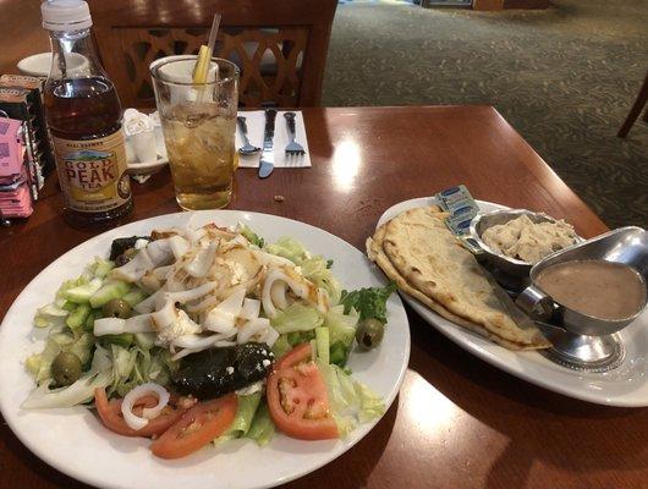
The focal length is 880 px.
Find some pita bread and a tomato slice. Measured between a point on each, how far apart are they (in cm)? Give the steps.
Pita bread: at (445, 278), depth ~ 74.4 cm
Tomato slice: at (300, 397), depth ~ 62.6 cm
Offset across the image ~ 14.4 cm
Depth offset = 74.4 - 62.6 = 11.8 cm
Total distance = sqrt(offset across the image**2 + depth offset**2) = sqrt(14.4**2 + 11.8**2) = 18.6 cm
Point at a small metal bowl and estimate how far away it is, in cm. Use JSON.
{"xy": [498, 257], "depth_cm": 75.2}
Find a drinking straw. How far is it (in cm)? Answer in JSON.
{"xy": [206, 54], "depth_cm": 79.6}
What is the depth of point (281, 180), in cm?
91.0
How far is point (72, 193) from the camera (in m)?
0.783
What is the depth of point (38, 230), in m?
0.811
